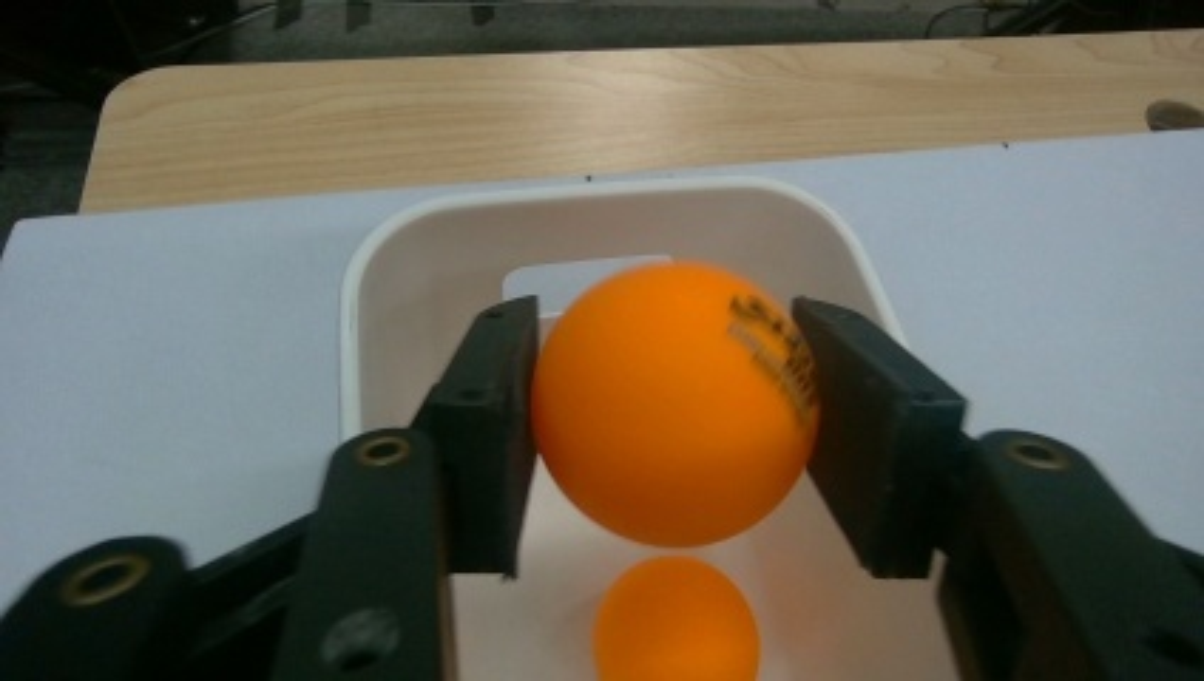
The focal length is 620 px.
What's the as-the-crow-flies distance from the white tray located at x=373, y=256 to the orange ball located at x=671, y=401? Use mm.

62 millimeters or so.

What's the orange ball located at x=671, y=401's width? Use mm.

41 millimeters wide.

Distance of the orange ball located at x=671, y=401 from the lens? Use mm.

80 millimeters, roughly.

